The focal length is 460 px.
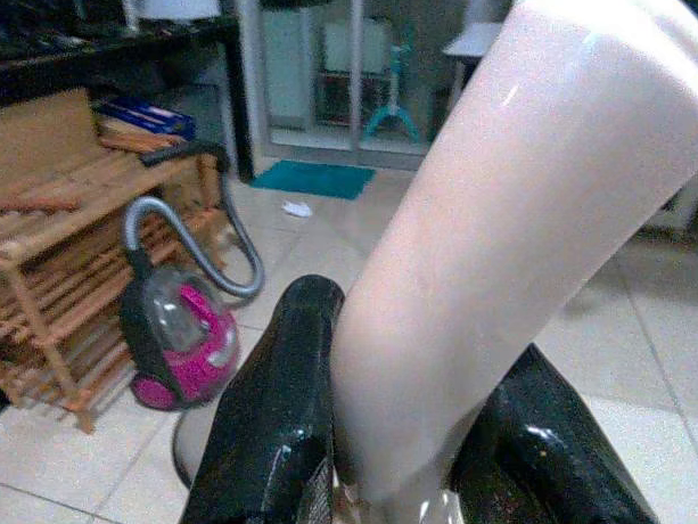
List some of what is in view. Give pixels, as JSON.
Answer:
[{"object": "dustpan handle", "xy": [494, 250]}]

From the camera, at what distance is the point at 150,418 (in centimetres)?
97.0

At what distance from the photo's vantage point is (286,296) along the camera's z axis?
7.6cm

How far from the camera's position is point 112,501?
83.2 centimetres

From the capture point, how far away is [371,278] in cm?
6.5

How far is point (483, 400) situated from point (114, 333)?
114.5cm

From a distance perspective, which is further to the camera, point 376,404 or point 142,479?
point 142,479

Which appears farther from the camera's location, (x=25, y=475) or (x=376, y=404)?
(x=25, y=475)

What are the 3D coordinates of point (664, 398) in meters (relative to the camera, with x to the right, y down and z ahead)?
(0.677, 0.292, 0.995)

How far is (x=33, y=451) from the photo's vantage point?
90.8 centimetres

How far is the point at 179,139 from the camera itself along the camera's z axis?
1.104 metres

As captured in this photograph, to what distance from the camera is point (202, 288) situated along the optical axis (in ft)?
3.190

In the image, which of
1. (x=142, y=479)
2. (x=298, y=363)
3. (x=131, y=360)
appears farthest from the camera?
(x=131, y=360)

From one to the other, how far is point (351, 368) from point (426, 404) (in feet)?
0.037

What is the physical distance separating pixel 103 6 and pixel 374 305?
4.322 ft

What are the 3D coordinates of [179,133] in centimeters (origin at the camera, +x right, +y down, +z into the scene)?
(-48.4, -36.6, 130.5)

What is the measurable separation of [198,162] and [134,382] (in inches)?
20.90

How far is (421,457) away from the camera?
6.7 cm
